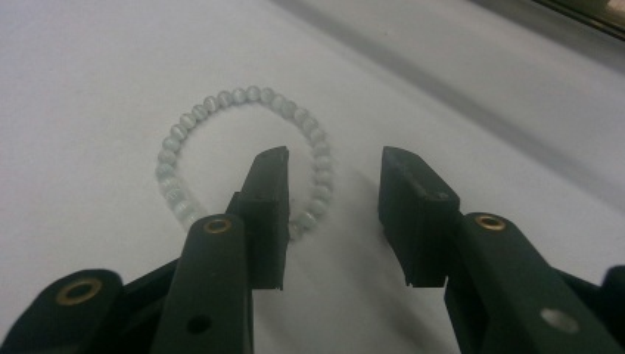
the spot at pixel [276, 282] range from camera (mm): 73
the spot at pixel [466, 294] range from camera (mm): 66
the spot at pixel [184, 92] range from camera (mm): 133
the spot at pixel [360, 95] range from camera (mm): 133
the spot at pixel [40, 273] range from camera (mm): 99
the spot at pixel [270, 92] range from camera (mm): 133
